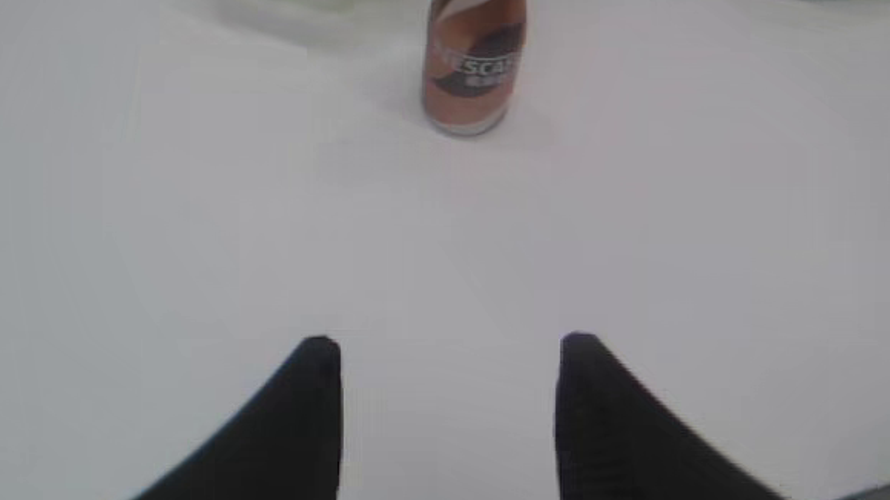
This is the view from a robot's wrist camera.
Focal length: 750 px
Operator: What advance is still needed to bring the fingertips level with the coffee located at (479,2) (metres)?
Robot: 0.314 metres ahead.
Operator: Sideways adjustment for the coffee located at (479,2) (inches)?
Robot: Around 0.7 inches right.
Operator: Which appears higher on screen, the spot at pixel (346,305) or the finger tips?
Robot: In the picture, the spot at pixel (346,305) appears higher than the finger tips.
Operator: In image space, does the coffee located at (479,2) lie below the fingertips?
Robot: No.
